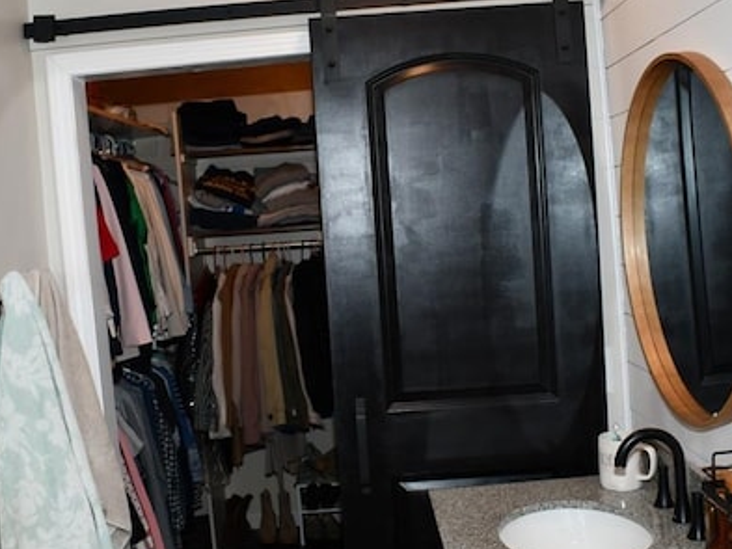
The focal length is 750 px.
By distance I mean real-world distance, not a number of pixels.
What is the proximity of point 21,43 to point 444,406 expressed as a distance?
147cm

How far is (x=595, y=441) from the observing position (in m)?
2.01

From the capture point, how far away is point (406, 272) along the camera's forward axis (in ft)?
6.45

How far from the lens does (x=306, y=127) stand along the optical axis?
351cm

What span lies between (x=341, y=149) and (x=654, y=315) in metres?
0.86

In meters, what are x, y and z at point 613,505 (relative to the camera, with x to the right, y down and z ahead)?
(0.55, 0.51, 1.68)

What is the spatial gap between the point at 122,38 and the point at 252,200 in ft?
5.11

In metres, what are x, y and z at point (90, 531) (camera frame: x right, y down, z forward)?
(-0.63, 0.59, 1.71)

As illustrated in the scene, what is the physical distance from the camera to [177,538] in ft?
9.85

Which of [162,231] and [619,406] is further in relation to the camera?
[162,231]

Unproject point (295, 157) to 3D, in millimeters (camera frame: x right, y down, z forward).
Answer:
(-355, -588, 3711)

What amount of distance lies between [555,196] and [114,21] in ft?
4.11

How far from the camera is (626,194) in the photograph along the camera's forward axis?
1761mm

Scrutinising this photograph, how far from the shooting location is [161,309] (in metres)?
2.88

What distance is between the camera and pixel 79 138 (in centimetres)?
205

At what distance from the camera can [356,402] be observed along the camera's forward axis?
1975 millimetres

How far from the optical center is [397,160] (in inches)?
76.6

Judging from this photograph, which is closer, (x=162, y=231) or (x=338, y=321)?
(x=338, y=321)

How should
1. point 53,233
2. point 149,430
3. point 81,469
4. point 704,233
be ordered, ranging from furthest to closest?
point 149,430, point 53,233, point 81,469, point 704,233

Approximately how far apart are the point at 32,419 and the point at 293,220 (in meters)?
1.94

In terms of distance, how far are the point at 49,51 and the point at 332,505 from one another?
242 centimetres

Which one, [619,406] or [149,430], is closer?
[619,406]

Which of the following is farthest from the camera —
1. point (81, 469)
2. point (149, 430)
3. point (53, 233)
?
point (149, 430)
